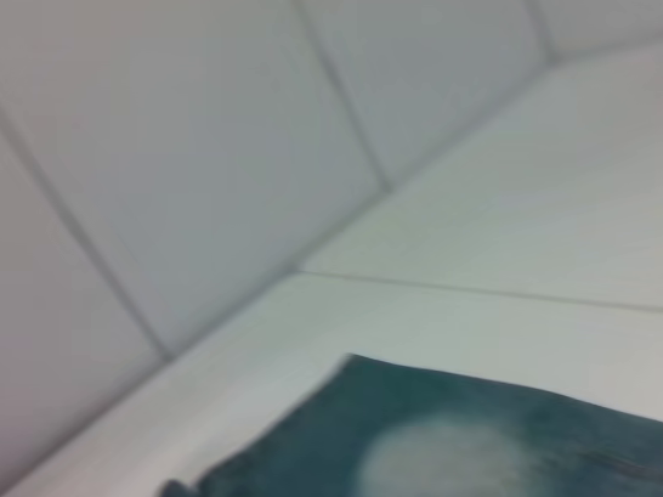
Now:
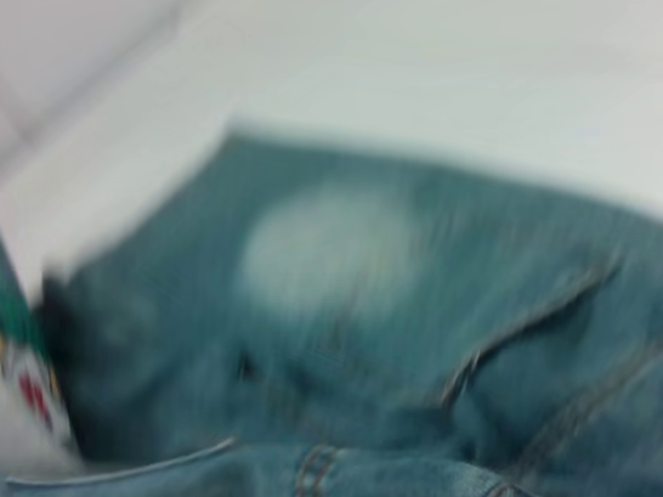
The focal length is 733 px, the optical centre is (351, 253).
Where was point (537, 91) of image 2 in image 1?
[637, 331]
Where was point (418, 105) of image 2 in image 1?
[524, 338]
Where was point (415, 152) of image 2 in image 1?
[525, 383]
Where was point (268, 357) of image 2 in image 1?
out of view
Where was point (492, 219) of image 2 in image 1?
[605, 454]
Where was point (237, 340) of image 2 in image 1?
out of view
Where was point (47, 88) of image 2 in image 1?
[185, 313]
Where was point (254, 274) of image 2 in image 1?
out of view
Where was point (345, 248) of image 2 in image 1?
[462, 476]
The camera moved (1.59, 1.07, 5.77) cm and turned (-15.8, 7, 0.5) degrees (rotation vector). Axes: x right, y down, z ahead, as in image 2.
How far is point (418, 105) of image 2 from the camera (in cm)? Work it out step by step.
Same point in image 1: (524, 338)
Lens distortion: small
With the camera's turn undone = (524, 338) rotated by (15.8, -7, -0.5) degrees = (432, 133)
Disparity in y = 133 - 105 = 28 px
Pixels from centre = 133 - 253 = -120 px
Depth = (focal length * move down - pixels from centre * move ahead) / disparity = (733 * 1.07 - (-120) * 5.77) / 28 = (784.31 - (-692.4)) / 28 = 1476.71 / 28 = 52.7 cm
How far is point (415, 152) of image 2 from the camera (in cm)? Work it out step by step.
Same point in image 1: (525, 383)
Lens distortion: small
With the camera's turn undone = (525, 383) rotated by (15.8, -7, -0.5) degrees = (431, 177)
Disparity in y = 177 - 152 = 25 px
Pixels from centre = 177 - 253 = -76 px
Depth = (focal length * move down - pixels from centre * move ahead) / disparity = (733 * 1.07 - (-76) * 5.77) / 25 = (784.31 - (-438.52)) / 25 = 1222.83 / 25 = 48.9 cm
